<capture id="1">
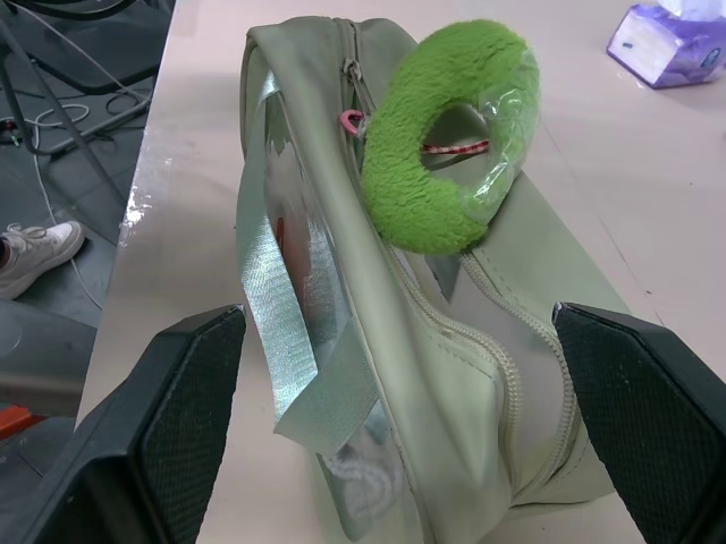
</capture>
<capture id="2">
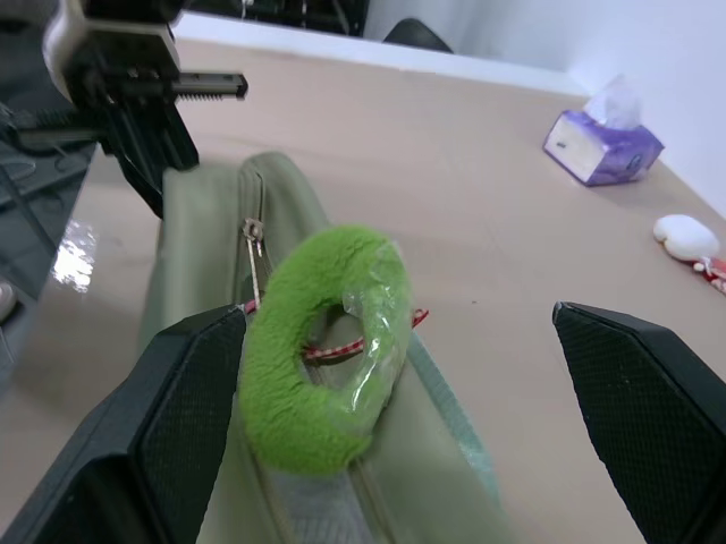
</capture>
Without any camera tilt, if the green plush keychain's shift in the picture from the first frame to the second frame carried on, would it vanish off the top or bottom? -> bottom
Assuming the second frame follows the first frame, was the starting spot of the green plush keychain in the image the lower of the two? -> no
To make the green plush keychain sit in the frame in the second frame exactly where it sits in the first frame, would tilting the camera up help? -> no
